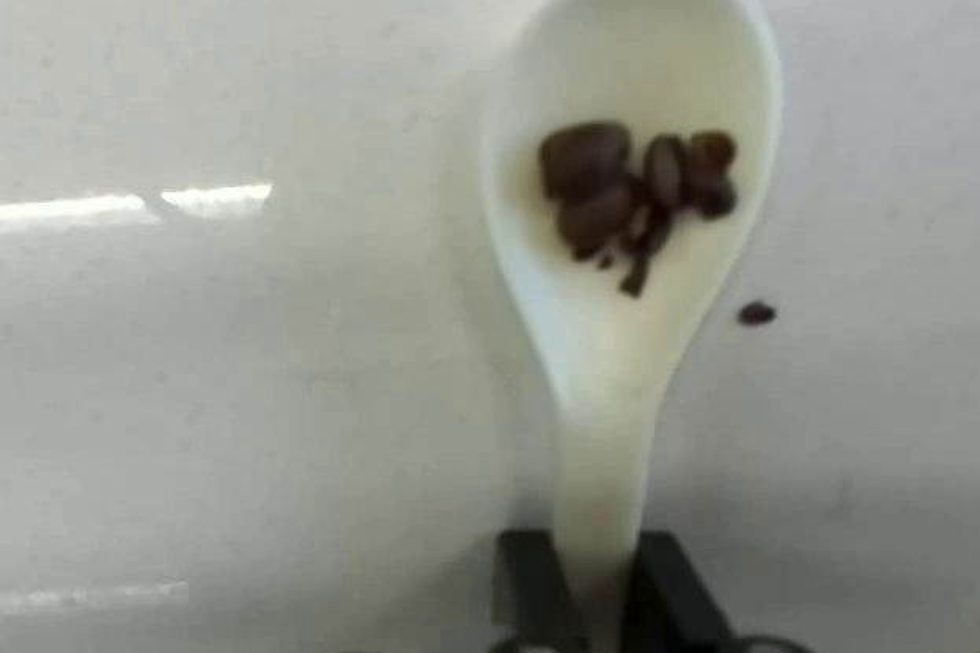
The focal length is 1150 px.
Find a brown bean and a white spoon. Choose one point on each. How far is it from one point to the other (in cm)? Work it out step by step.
Brown bean: pixel (585, 151), depth ≈ 14.1 cm
White spoon: pixel (641, 52), depth ≈ 14.0 cm
Gap across the image ≈ 1.3 cm
Depth gap = 14.1 - 14.0 = 0.1 cm
Straight-line distance = √(gap across the image² + depth gap²) = √(1.3² + 0.1²) = 1.3 cm
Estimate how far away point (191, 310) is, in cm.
15.8
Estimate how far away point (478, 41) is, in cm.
14.4
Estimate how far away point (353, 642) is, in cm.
17.9
